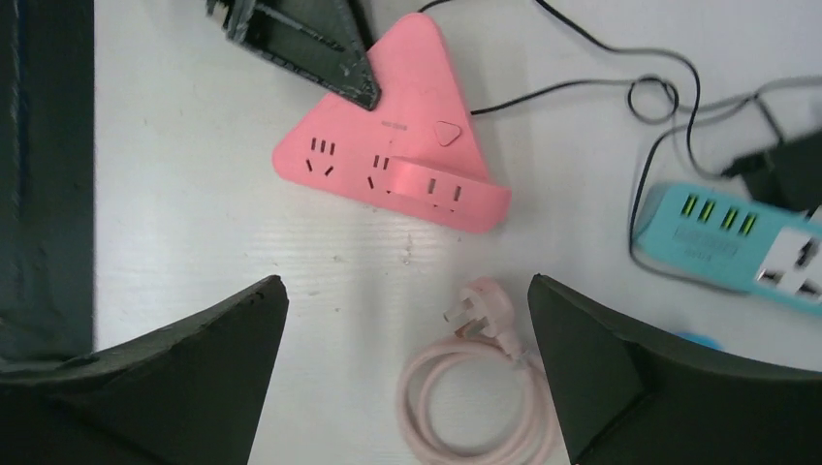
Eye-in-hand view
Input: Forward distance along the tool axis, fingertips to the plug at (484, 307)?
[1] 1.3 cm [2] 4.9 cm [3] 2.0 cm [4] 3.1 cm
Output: [2] 4.9 cm
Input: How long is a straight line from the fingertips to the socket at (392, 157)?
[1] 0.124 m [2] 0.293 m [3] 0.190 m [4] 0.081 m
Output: [1] 0.124 m
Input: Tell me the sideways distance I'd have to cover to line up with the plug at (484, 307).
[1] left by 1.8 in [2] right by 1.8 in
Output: [2] right by 1.8 in
